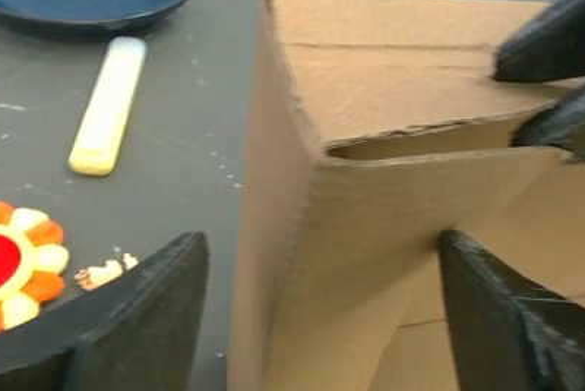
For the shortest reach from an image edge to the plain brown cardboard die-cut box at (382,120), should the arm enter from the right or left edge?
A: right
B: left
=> A
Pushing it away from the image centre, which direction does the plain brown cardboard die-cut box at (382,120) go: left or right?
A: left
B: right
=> B
